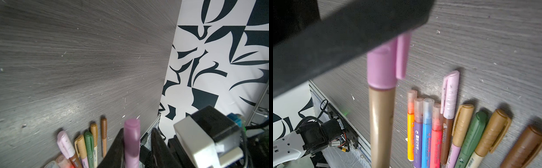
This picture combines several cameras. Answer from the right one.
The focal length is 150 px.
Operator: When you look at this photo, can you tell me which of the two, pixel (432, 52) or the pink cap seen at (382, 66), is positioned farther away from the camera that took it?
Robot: pixel (432, 52)
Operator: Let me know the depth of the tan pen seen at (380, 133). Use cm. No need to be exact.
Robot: 7cm
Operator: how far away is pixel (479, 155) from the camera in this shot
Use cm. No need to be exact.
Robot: 19cm
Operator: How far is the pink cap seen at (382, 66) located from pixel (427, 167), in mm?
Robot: 248mm
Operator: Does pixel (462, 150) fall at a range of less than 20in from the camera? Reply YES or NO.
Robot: YES
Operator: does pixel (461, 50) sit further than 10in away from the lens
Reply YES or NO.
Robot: NO
